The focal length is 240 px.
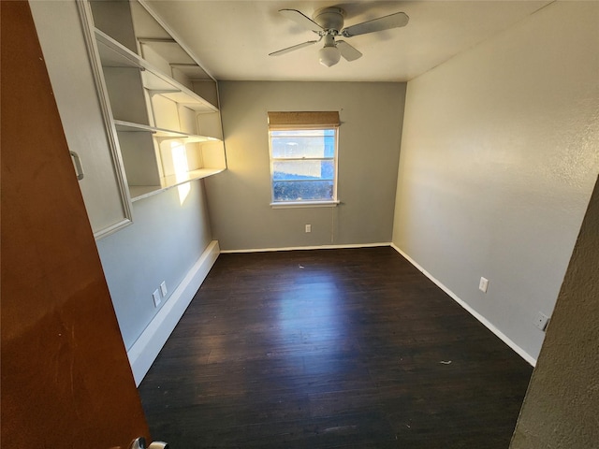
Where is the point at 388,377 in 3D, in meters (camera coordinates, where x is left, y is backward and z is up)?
(-0.59, -1.57, -1.01)

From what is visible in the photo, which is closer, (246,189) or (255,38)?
(255,38)

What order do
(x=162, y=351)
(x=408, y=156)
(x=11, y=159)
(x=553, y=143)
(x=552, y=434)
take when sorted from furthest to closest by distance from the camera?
(x=408, y=156) > (x=162, y=351) > (x=553, y=143) > (x=552, y=434) > (x=11, y=159)

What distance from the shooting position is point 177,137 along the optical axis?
2.13 metres

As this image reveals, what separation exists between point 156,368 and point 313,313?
126cm

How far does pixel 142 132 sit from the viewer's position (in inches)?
54.9

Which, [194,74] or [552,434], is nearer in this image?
[552,434]

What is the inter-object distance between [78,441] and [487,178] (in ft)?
8.39

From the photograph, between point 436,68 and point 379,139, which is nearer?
point 436,68

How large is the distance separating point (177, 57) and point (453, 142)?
2.67m

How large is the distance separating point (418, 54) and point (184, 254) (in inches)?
117

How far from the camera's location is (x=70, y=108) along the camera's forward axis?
788 millimetres

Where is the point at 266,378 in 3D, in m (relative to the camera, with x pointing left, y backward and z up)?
(0.22, -1.58, -1.02)

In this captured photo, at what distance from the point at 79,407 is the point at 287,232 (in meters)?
3.11

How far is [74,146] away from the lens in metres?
0.79

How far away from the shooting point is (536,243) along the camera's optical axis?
1.58 meters

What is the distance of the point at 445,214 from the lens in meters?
2.46

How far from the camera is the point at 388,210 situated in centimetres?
356

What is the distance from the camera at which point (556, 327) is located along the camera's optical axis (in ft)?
1.66

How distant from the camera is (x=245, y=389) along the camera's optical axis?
1.51m

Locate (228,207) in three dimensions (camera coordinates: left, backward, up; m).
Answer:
(1.00, -3.35, 0.24)

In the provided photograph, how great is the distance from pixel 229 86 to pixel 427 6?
221 centimetres

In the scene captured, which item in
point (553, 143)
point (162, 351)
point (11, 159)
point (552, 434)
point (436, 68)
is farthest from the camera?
point (436, 68)
